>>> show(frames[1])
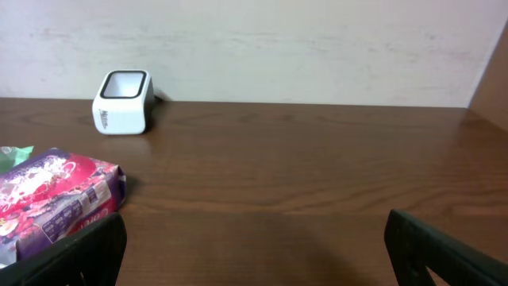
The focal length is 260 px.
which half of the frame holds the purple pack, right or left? left
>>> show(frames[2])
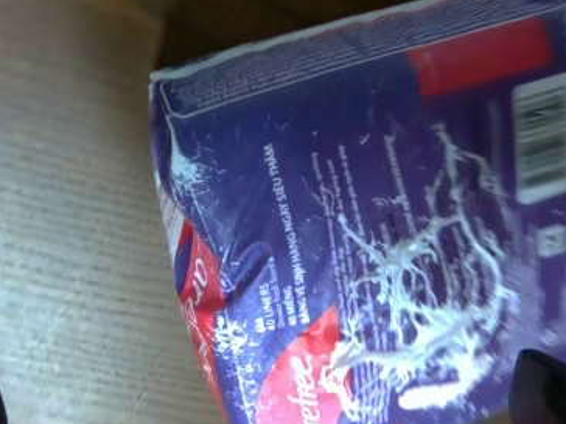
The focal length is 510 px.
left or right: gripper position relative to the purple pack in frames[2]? left
